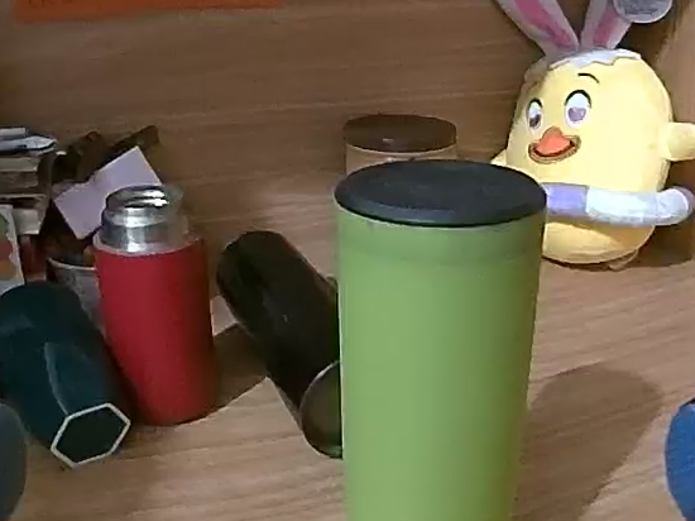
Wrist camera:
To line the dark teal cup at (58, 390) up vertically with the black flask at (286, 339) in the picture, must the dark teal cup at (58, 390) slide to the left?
no
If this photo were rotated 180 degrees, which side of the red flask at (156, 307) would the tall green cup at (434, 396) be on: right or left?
left
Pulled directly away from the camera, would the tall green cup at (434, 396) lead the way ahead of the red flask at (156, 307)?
no
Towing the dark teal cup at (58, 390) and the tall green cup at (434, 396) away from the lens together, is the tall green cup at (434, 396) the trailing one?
yes
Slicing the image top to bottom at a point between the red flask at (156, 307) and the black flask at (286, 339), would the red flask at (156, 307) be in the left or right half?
left
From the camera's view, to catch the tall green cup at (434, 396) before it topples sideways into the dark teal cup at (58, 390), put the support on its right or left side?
left
